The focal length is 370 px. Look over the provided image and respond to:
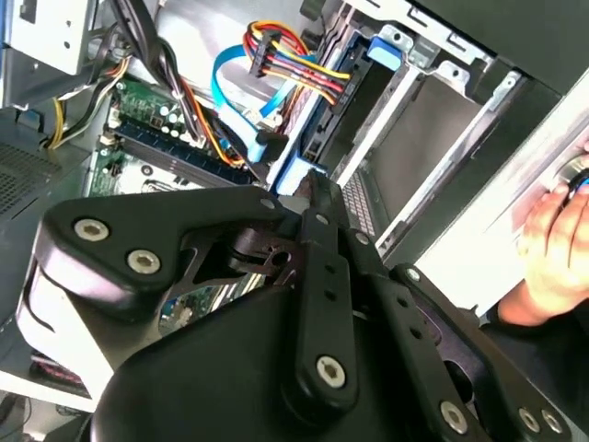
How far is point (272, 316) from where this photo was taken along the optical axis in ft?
0.260

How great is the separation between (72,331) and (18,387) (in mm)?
349

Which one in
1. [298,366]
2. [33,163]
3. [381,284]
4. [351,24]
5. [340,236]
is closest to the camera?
[298,366]

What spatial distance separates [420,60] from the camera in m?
0.185

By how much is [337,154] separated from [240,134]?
0.073 metres

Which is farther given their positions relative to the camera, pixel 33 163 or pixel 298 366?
pixel 33 163

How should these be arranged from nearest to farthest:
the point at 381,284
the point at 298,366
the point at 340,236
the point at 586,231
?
1. the point at 298,366
2. the point at 381,284
3. the point at 340,236
4. the point at 586,231

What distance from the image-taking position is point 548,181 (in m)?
0.391

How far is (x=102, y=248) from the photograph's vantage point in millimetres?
68

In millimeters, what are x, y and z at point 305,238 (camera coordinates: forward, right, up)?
(110, 4, -6)

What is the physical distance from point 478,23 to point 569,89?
0.057 metres

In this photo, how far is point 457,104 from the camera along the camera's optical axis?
0.794 feet

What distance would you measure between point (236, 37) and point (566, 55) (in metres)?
0.250

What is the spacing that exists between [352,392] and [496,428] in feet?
0.141

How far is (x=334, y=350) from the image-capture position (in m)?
0.069

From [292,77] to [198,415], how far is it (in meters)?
0.169

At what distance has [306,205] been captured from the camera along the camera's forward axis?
5.49 inches

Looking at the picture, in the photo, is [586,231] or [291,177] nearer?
[291,177]

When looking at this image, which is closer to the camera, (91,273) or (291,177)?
(91,273)

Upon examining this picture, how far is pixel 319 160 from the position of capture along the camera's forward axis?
21.7 centimetres

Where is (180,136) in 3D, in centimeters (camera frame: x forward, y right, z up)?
(34.2, -10.6, 7.7)

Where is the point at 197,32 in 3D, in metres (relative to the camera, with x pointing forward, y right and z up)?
(0.319, -0.085, 0.164)

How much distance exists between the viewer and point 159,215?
8.4 centimetres
